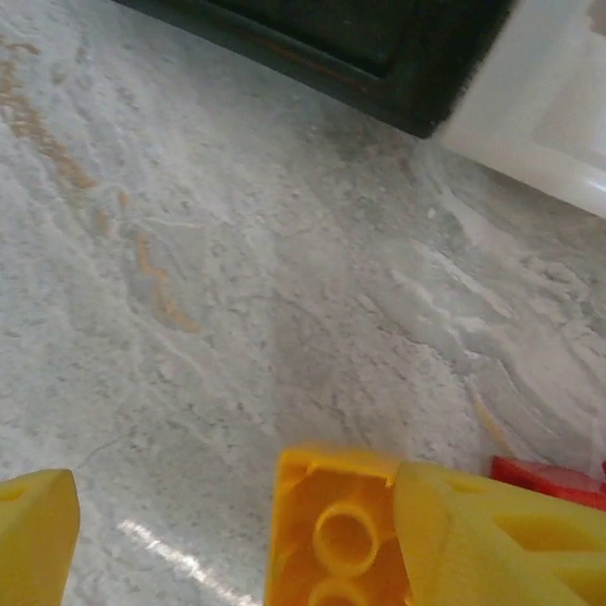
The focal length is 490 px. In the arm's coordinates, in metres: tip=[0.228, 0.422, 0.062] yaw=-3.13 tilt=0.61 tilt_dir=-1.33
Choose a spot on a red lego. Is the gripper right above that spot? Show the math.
Red lego: at (570, 480)
Where the gripper would land: (260, 456)
Offset right in the picture ≈ 0.071 m
Offset up in the picture ≈ -0.003 m
Picture right, in the arm's axes = (cos(yaw), sin(yaw)) = (cos(-3.13), sin(-3.13)) = (-1.000, -0.012)
Picture up, in the arm's axes = (-sin(yaw), cos(yaw)) = (0.012, -1.000)
Move = offset right × picture right + offset up × picture up = 0.071 × (-1.000, -0.012) + (-0.003) × (0.012, -1.000) = (-0.071, 0.002) m
Target = tip + move = (0.228, 0.422) + (-0.071, 0.002) = (0.157, 0.424) m
Distance to move = √((-0.071)² + 0.002²) = 0.071 m
Lined up (within 0.02 m)? 0.071 ≥ 0.02, so no
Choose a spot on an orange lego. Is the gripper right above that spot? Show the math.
Orange lego: at (336, 544)
Where the gripper would land: (260, 456)
Offset right in the picture ≈ 0.019 m
Offset up in the picture ≈ -0.016 m
Picture right, in the arm's axes = (cos(yaw), sin(yaw)) = (cos(-3.13), sin(-3.13)) = (-1.000, -0.012)
Picture up, in the arm's axes = (-sin(yaw), cos(yaw)) = (0.012, -1.000)
Move = offset right × picture right + offset up × picture up = 0.019 × (-1.000, -0.012) + (-0.016) × (0.012, -1.000) = (-0.019, 0.016) m
Target = tip + move = (0.228, 0.422) + (-0.019, 0.016) = (0.209, 0.438) m
Distance to move = √((-0.019)² + 0.016²) = 0.025 m
Lined up (within 0.02 m)? 0.025 ≥ 0.02, so no
